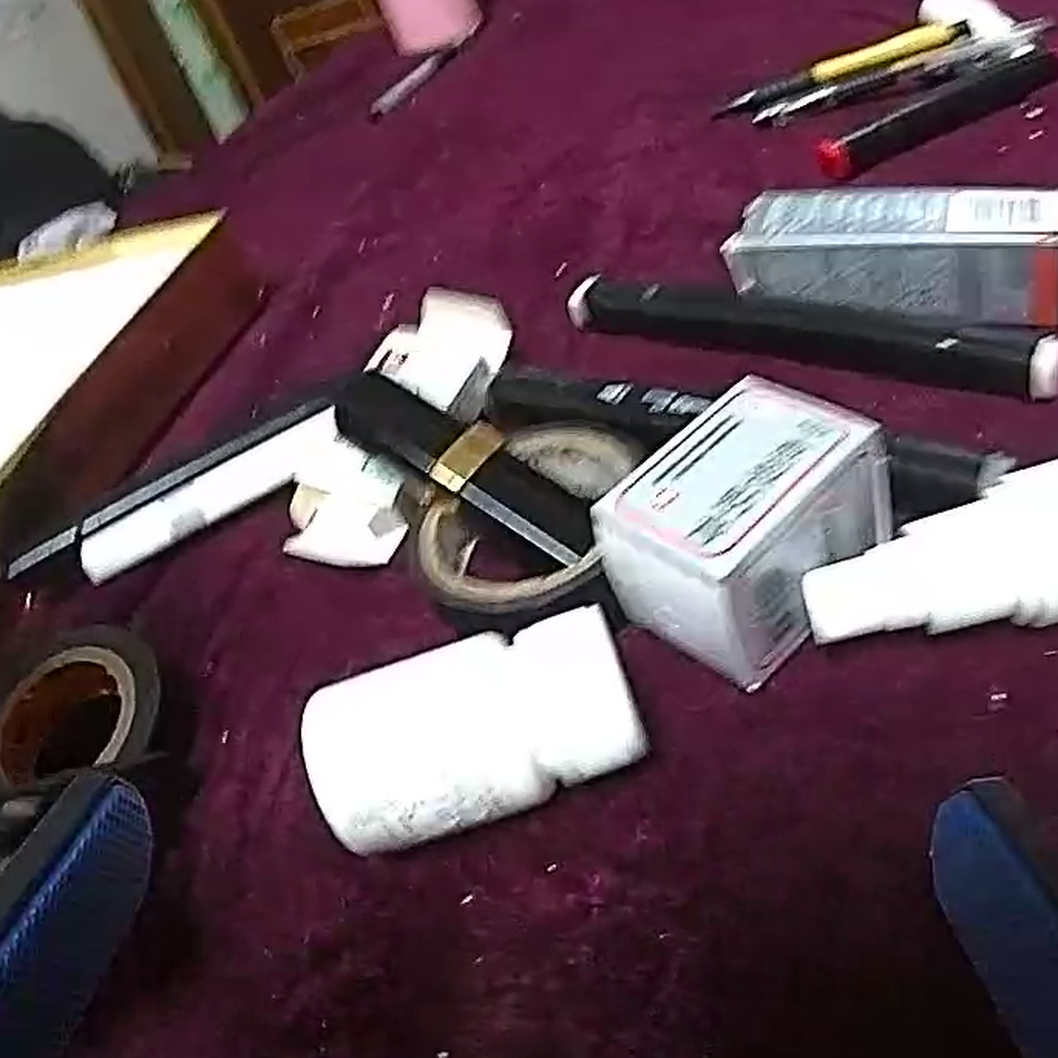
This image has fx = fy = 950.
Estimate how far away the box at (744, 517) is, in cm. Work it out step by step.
Real size ≈ 5.6 cm
Edges: (652, 629), (835, 408)
Apparent size = √((835 − 652)² + (629 − 408)²) = 287 px
Distance from the camera = focal length × real size ÷ apparent size = 950 × 5.6 ÷ 287 = 18.5 cm
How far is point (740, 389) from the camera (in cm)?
19.4
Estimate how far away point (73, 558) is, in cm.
27.1
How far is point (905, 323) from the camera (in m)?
0.227
